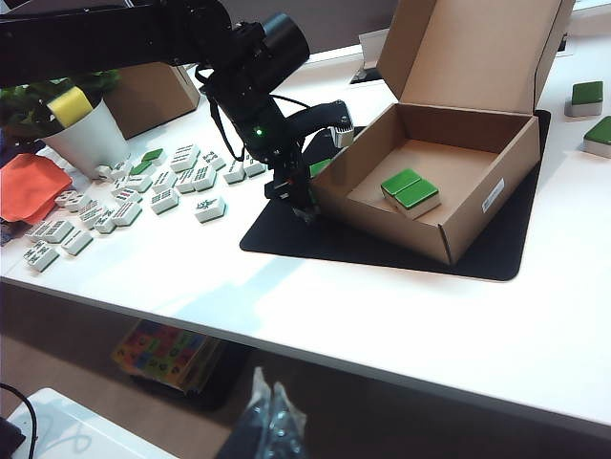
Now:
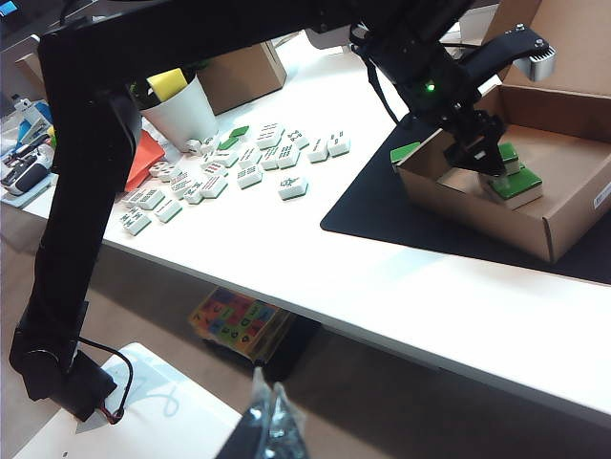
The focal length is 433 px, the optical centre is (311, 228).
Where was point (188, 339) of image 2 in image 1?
[113, 378]
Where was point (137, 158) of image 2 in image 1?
[41, 188]
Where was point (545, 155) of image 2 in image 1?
[441, 166]
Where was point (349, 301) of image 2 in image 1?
[271, 320]
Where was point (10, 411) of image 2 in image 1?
out of view
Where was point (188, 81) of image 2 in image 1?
[93, 105]
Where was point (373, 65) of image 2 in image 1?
moved
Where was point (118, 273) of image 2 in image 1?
[30, 314]
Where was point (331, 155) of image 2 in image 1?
[248, 175]
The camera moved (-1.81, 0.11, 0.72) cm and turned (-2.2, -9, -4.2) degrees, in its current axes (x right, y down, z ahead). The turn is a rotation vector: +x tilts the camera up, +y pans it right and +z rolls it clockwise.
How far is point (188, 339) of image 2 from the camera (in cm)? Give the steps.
In image 1: (113, 378)
Lens distortion: small
Corrected for the turn = (113, 378) rotated by (2.2, 9, 4.2) degrees = (183, 340)
Parallax in x = 183 - 188 = -5 px, too small to triangulate
Depth by eye: about 175.2 cm
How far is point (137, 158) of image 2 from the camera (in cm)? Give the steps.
In image 1: (41, 188)
Lens distortion: small
Corrected for the turn = (41, 188) rotated by (2.2, 9, 4.2) degrees = (130, 159)
Parallax in x = 130 - 137 = -7 px, too small to triangulate
Depth by eye: about 103.0 cm
